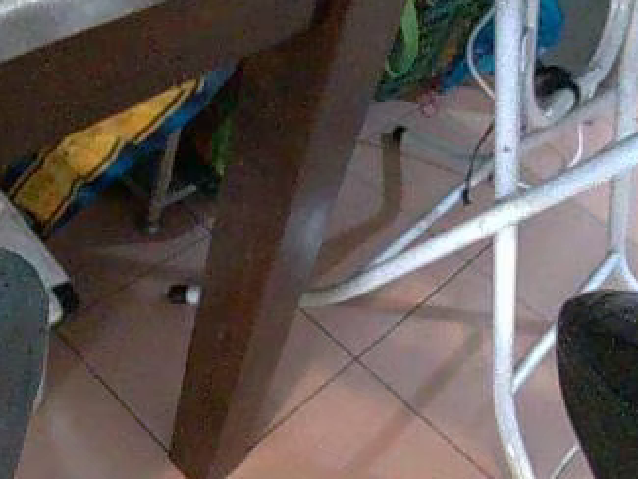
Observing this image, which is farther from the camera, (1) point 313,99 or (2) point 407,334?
(2) point 407,334

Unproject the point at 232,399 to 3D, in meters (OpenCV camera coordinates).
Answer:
(-0.081, 0.149, 0.731)

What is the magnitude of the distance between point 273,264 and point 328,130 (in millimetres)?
129

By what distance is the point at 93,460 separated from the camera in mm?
875

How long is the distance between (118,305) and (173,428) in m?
0.235

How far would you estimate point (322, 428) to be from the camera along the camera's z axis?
97.5 centimetres

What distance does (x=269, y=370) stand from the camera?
75.5cm

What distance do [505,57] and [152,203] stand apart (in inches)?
20.25

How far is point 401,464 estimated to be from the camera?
3.193ft

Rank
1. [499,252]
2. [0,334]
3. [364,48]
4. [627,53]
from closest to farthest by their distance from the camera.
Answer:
[0,334] → [364,48] → [499,252] → [627,53]

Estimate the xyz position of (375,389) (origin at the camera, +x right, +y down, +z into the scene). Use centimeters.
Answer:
(7.2, 19.4, 103.0)

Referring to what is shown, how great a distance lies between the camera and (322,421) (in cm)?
98.3

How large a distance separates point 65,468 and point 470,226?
51.1 centimetres

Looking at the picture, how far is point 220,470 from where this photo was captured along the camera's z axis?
2.847 ft

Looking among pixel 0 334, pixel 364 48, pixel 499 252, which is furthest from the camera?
pixel 499 252

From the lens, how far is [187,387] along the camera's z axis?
764mm

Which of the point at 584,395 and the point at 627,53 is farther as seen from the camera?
the point at 627,53

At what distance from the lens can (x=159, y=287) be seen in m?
1.046

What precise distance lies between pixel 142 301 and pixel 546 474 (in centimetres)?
55.2

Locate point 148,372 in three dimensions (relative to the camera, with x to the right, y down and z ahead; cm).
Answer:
(-21.0, 16.4, 96.1)

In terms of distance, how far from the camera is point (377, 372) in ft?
3.433

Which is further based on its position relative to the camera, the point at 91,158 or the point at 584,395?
the point at 91,158
